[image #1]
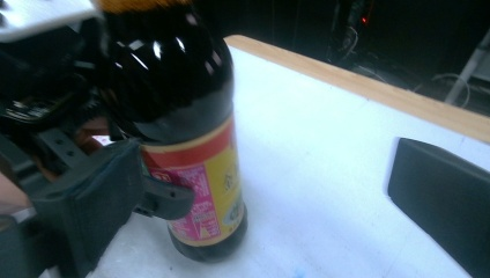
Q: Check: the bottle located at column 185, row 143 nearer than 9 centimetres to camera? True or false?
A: False
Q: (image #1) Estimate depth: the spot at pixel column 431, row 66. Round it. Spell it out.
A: One hundred forty-six centimetres
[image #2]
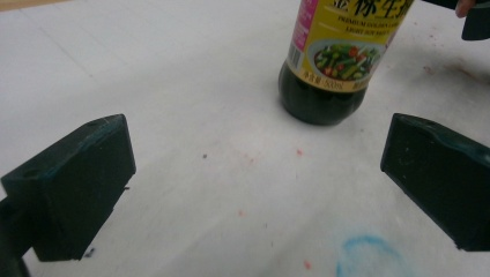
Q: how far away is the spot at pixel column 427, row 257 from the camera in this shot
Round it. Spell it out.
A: Nineteen centimetres
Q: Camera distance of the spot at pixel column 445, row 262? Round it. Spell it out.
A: Nineteen centimetres
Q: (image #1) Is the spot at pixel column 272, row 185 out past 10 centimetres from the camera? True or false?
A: True
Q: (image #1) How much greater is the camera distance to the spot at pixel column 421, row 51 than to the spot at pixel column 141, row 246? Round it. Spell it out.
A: One hundred twenty-eight centimetres
